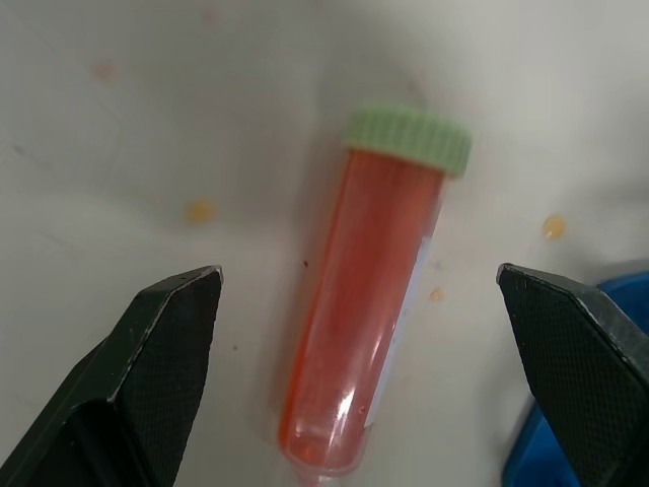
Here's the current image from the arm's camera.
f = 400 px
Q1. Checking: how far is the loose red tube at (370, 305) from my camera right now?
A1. about 11.6 cm

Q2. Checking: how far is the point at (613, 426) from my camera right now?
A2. about 6.2 cm

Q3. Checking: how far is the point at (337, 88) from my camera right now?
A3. about 11.8 cm

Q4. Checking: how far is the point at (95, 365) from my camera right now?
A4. about 6.1 cm

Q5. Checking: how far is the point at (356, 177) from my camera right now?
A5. about 11.4 cm

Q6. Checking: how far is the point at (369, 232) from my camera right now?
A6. about 11.3 cm

